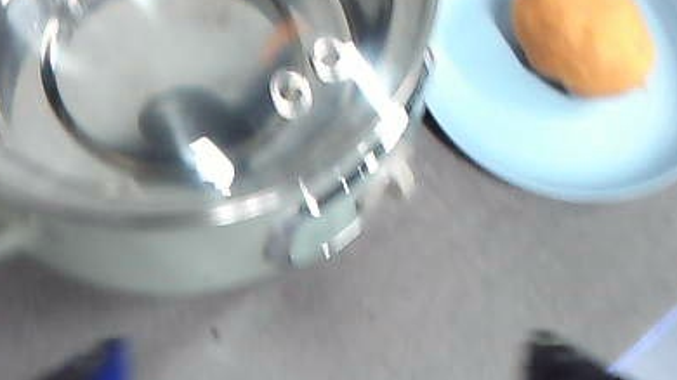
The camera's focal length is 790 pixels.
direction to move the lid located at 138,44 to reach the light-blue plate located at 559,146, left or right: right
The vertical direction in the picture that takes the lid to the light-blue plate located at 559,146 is down.
